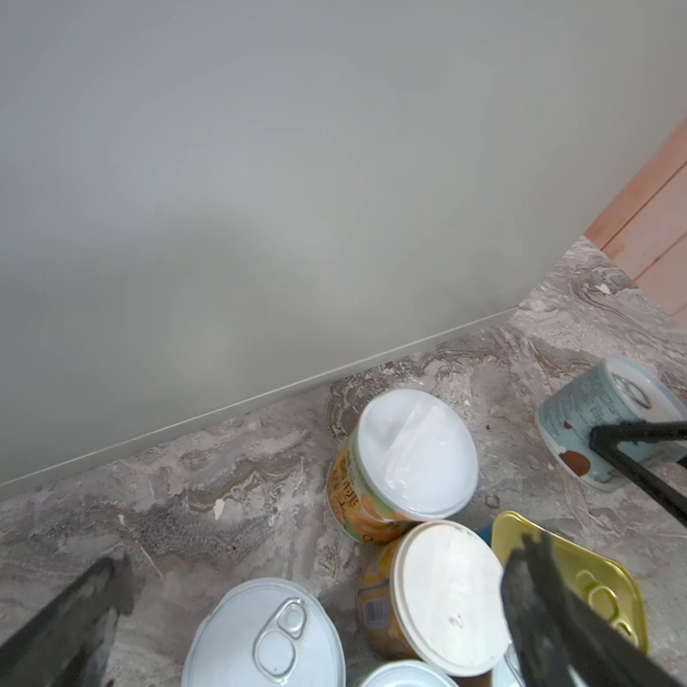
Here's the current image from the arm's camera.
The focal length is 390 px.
Where is the silver-lidded can near (x=616, y=392) left-right relative to the gripper fingers, and how far?
A: 204 mm to the left
B: 204 mm to the right
-> B
Along the approach vector, what's the offset from the TCP to the silver-lidded can near (x=616, y=392)?
A: 243 mm
B: 152 mm
-> B
